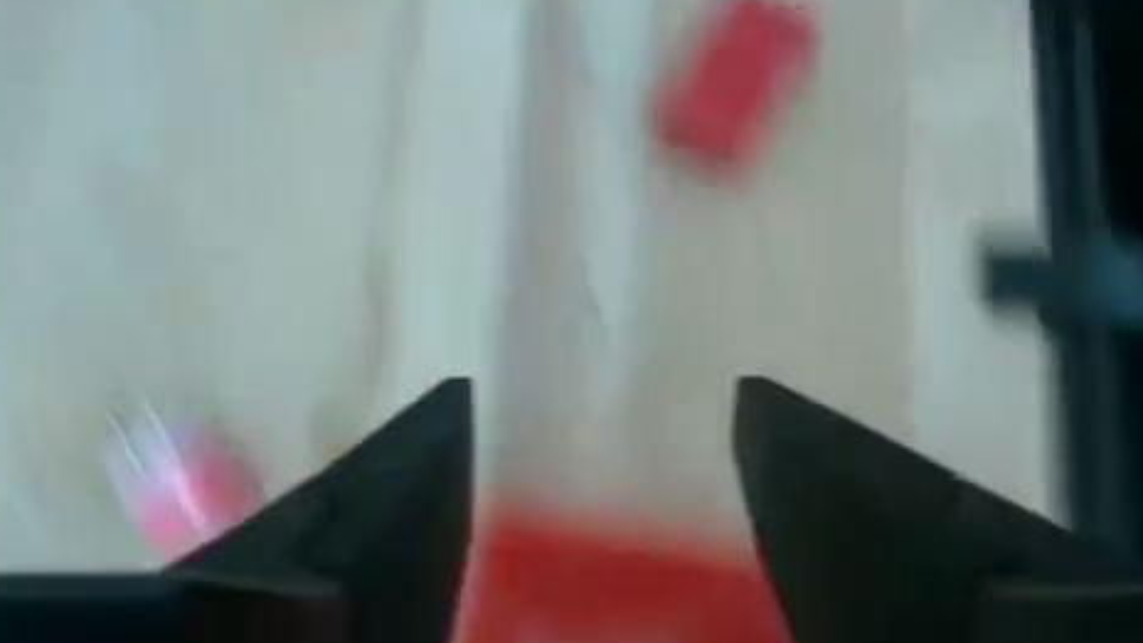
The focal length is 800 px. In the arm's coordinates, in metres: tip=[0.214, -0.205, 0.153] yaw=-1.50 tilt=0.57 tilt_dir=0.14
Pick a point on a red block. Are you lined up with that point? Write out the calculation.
Red block: at (742, 80)
Going straight down, the gripper lands at: (582, 425)
Gap right in the image: about 0.055 m
Gap up in the image: about 0.112 m
Image right, in the arm's axes = (cos(yaw), sin(yaw)) = (cos(-1.50), sin(-1.50)) = (0.071, -0.997)
Image up, in the arm's axes = (-sin(yaw), cos(yaw)) = (0.997, 0.071)
Move = gap right * image right + gap up * image up = 0.055 * (0.071, -0.997) + 0.112 * (0.997, 0.071) = (0.116, -0.047) m
Target = tip + move = (0.214, -0.205) + (0.116, -0.047) = (0.330, -0.252) m
Distance to move = sqrt(0.116^2 + (-0.047)^2) = 0.125 m
Lined up (within 0.02 m)? 0.125 >= 0.02, so no
